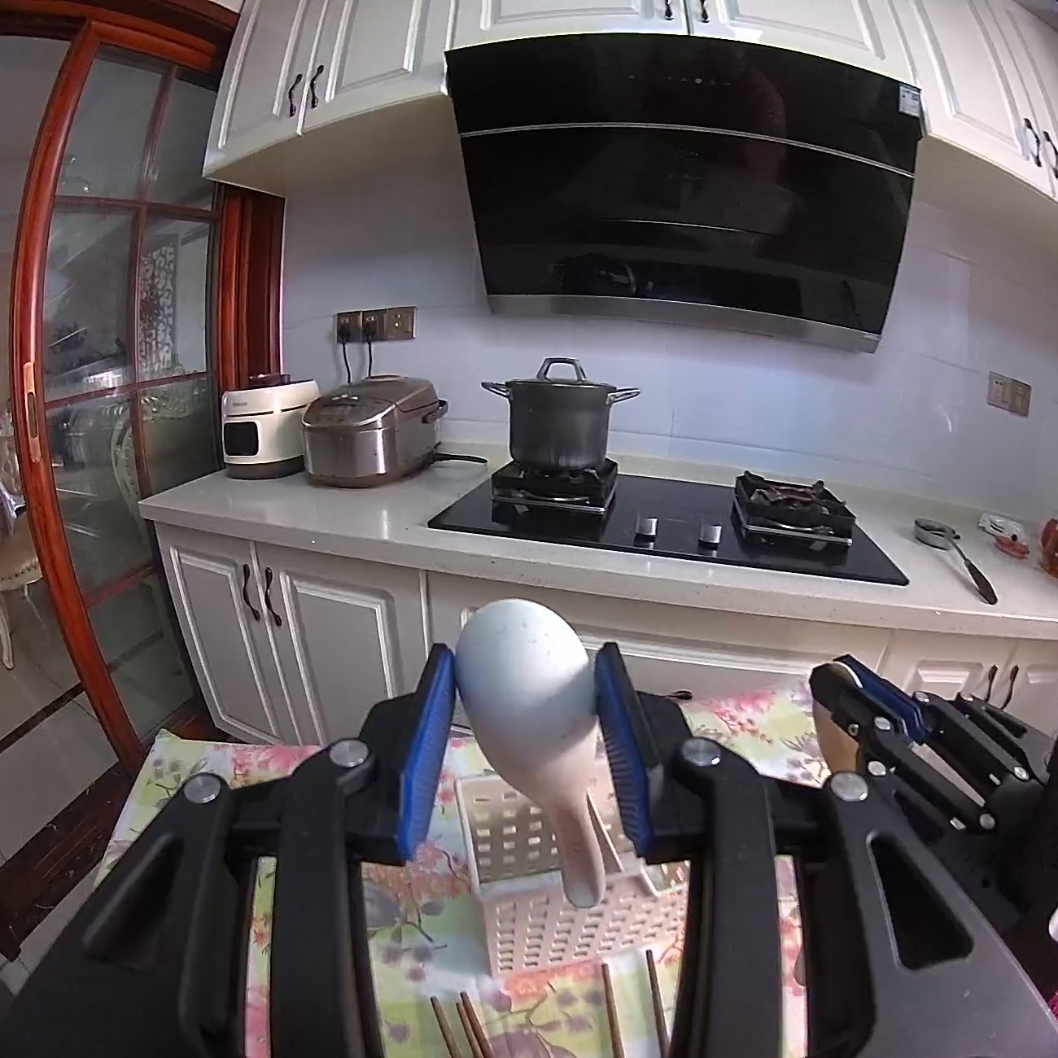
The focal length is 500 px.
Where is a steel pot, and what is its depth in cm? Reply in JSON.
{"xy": [557, 417], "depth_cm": 85.6}
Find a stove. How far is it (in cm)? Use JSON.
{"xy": [761, 523], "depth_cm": 81.8}
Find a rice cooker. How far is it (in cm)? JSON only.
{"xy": [264, 417], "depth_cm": 103.3}
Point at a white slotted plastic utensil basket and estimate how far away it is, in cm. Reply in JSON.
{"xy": [535, 927], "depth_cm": 21.6}
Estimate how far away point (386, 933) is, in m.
0.273
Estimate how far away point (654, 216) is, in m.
0.818
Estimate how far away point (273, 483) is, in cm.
107.9
